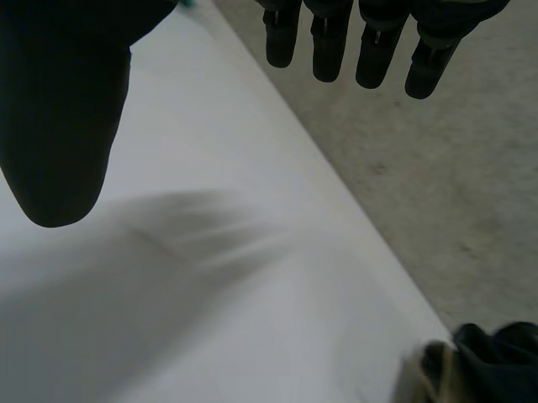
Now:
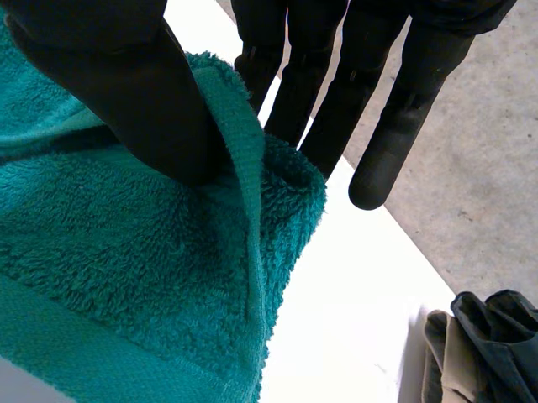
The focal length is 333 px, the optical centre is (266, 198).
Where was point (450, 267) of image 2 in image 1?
[451, 309]
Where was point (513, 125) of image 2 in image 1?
[520, 157]
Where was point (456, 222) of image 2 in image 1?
[457, 259]
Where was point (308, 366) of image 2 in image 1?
[272, 378]
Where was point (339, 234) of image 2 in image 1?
[328, 248]
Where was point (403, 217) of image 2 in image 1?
[401, 249]
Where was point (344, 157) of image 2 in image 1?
[342, 181]
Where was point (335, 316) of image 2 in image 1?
[314, 330]
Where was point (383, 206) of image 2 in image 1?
[380, 236]
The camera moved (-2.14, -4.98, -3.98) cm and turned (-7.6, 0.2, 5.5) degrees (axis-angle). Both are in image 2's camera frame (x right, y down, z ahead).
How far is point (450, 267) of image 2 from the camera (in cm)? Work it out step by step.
In image 1: (451, 309)
Lens distortion: small
With the camera's turn undone = (451, 309) rotated by (7.6, -0.2, -5.5) degrees = (451, 244)
Disparity in y = 244 - 267 = -23 px
Pixels from centre = 244 - 198 = 46 px
Depth = (focal length × move down - pixels from centre × move ahead) / disparity = (333 × (-4.98) - 46 × (-3.98)) / (-23) = (-1658.34 - (-183.08)) / (-23) = -1475.26 / (-23) = 64.1 cm
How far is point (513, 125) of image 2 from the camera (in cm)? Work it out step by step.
In image 1: (520, 157)
Lens distortion: small
With the camera's turn undone = (520, 157) rotated by (7.6, -0.2, -5.5) degrees = (519, 86)
Disparity in y = 86 - 125 = -39 px
Pixels from centre = 86 - 198 = -112 px
Depth = (focal length × move down - pixels from centre × move ahead) / disparity = (333 × (-4.98) - (-112) × (-3.98)) / (-39) = (-1658.34 - 445.76) / (-39) = -2104.1 / (-39) = 54.0 cm
